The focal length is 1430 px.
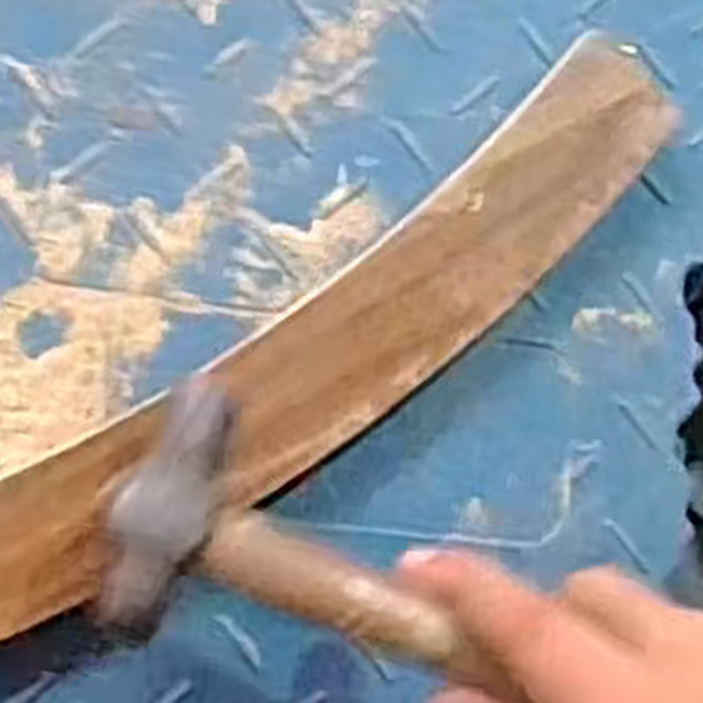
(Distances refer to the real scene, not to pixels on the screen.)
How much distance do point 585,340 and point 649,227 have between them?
4.7 centimetres

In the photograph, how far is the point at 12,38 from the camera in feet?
1.55

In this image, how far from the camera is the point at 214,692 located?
17.67 inches

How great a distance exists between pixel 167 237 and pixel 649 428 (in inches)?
6.89

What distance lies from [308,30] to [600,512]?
0.19m

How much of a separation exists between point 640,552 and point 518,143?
0.14 m

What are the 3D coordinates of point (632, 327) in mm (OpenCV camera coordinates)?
(96, -8, 495)

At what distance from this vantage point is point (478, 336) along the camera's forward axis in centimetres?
47.1

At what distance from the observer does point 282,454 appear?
1.480 ft

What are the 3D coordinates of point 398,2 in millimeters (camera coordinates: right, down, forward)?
(16, -120, 500)

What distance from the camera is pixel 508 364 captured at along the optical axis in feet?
1.60

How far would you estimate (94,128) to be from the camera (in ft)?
1.55

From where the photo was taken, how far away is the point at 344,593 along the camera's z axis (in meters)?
0.40

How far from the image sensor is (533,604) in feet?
1.29

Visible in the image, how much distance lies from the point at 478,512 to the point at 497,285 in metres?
0.08

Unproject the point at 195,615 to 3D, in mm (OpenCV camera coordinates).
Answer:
(-49, 84, 448)

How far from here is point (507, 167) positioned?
1.582 ft
